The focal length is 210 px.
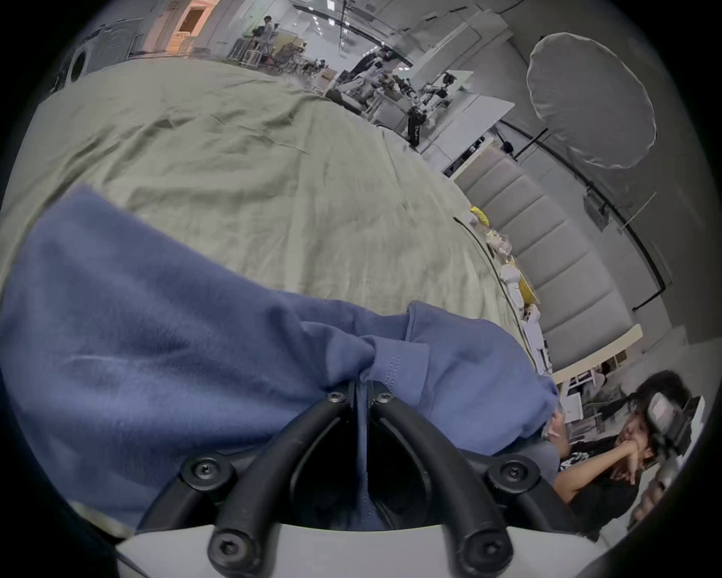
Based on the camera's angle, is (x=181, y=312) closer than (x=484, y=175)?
Yes

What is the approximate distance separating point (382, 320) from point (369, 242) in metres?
0.09

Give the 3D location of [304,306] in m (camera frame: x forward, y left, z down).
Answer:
(0.125, 0.034, 0.010)

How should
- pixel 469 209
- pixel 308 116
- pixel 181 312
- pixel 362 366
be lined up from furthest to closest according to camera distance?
pixel 469 209 → pixel 308 116 → pixel 362 366 → pixel 181 312

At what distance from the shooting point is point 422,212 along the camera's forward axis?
0.38 meters

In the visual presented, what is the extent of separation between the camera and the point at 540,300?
0.61 m

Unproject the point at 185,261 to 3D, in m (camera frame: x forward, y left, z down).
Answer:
(0.089, 0.094, -0.015)

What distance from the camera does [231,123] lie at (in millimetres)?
182

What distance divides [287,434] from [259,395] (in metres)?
0.04

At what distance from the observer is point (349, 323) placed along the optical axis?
0.14 m

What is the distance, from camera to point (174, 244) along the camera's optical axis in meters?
0.09

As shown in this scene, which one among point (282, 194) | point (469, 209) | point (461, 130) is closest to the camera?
point (282, 194)

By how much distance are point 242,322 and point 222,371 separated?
27mm

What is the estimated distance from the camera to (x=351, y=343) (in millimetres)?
119

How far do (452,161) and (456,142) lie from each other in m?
0.36

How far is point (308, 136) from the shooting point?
27.8 centimetres

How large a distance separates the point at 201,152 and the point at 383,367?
23.6cm

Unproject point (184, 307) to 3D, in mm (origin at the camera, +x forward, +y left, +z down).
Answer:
(83, 89, 9)

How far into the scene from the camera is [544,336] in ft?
1.90

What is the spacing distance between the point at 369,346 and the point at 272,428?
71 mm

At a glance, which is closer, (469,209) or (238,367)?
(238,367)

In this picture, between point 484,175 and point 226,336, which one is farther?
point 484,175

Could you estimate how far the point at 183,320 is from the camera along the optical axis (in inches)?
3.19
